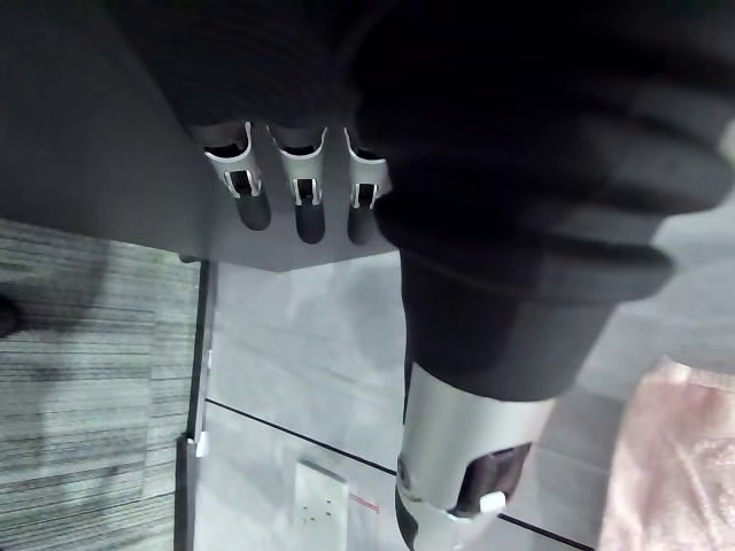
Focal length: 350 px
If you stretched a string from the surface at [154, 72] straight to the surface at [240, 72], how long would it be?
0.020 m

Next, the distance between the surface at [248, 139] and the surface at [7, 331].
0.602 m

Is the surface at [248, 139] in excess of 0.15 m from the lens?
no

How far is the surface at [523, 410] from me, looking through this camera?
0.073 m

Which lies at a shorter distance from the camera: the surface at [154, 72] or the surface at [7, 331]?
the surface at [154, 72]

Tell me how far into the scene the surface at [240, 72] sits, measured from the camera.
0.069 m

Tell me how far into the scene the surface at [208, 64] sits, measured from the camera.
0.068 m

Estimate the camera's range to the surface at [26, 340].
0.492 m

